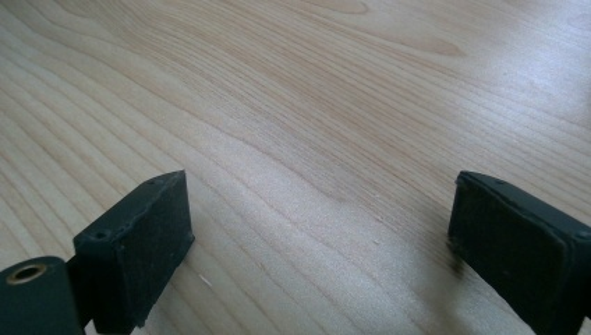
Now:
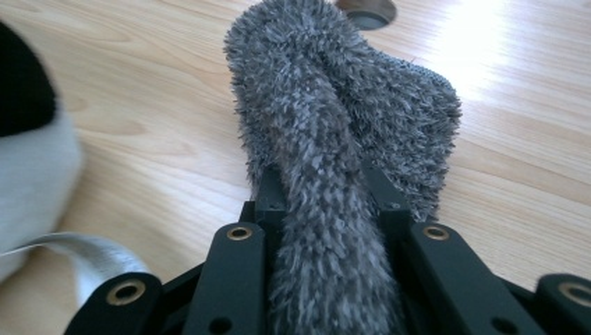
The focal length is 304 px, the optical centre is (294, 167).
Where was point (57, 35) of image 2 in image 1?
out of view
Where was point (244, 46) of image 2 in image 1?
out of view
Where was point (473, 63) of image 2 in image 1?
out of view
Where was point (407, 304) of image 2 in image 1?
on the gripper
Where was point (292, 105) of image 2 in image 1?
out of view
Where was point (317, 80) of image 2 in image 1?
out of view
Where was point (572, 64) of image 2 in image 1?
out of view
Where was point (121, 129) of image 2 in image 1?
[428, 46]
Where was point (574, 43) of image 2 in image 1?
out of view
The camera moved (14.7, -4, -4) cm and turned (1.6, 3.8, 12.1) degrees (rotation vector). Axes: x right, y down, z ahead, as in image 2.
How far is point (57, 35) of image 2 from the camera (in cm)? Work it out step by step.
Match in image 1: out of view, so can't triangulate
Depth ≈ 23.6 cm
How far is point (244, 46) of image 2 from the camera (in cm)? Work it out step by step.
Match in image 1: out of view, so can't triangulate
Depth ≈ 11.9 cm
